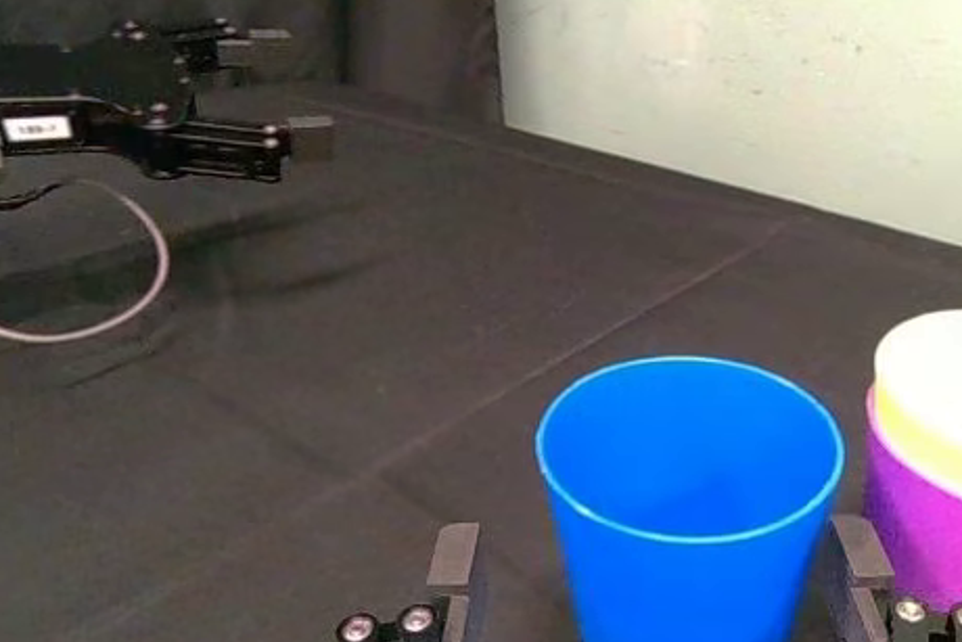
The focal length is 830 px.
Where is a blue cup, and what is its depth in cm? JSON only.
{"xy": [693, 521], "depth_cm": 21.9}
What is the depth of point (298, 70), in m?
0.836
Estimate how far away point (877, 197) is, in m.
0.760
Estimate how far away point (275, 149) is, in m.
0.342
